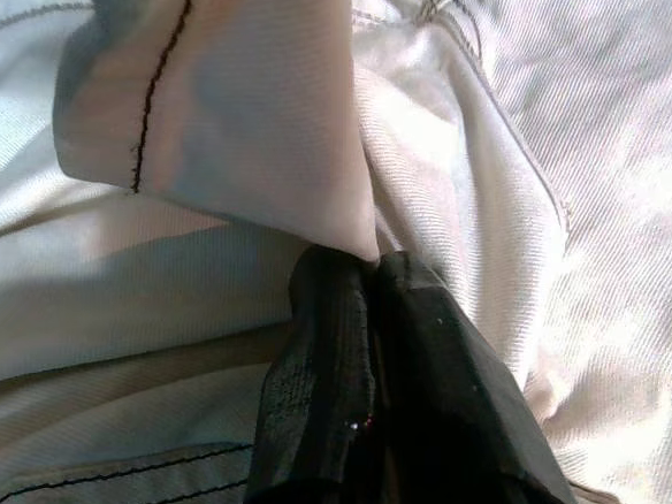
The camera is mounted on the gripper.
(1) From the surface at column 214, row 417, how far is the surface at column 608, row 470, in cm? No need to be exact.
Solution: Roughly 7 centimeters in a straight line.
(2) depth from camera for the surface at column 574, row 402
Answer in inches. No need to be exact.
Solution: Depth: 4 inches.
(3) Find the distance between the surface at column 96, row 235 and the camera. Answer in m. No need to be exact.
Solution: About 0.10 meters.
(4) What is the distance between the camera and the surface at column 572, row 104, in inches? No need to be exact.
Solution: That's 4 inches.
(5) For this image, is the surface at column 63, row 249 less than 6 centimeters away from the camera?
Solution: no
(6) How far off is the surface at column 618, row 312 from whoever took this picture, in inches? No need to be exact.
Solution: The surface at column 618, row 312 sits about 4 inches away.
